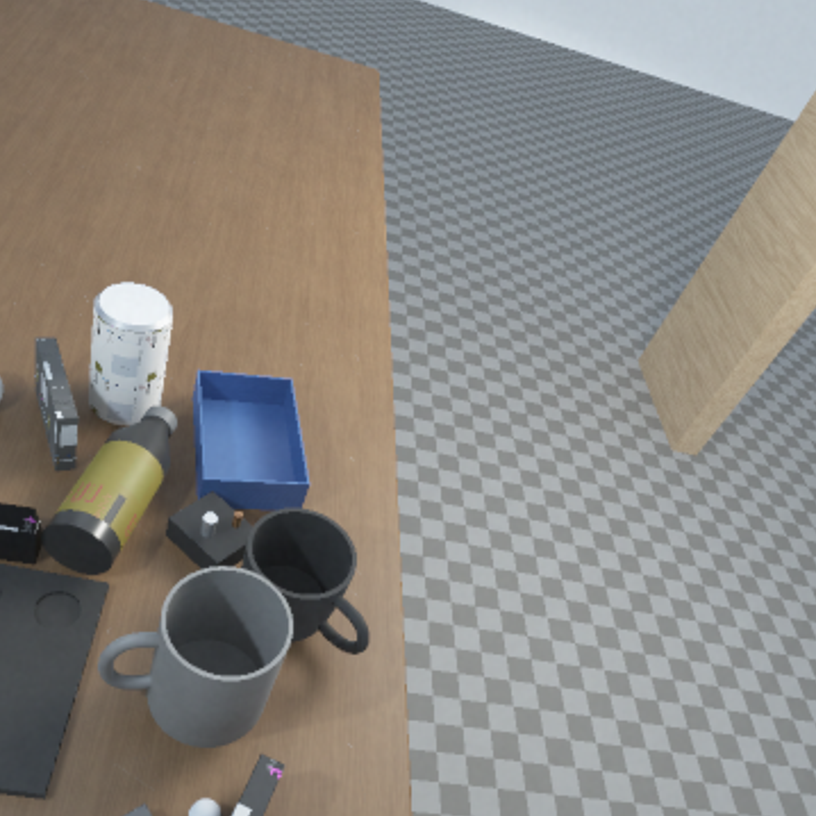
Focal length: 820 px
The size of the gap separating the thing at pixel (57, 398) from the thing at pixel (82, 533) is 1.9 cm.
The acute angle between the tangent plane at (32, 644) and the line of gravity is 90°.
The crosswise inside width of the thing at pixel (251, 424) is 9.0 cm.
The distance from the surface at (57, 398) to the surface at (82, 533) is 13.3 cm.
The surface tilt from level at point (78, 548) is 90°.
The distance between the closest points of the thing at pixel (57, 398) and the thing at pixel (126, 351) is 2.6 cm.
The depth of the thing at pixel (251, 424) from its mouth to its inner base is 3.6 cm.
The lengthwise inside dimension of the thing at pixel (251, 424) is 13.7 cm.
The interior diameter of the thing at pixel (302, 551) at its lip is 8.0 cm.
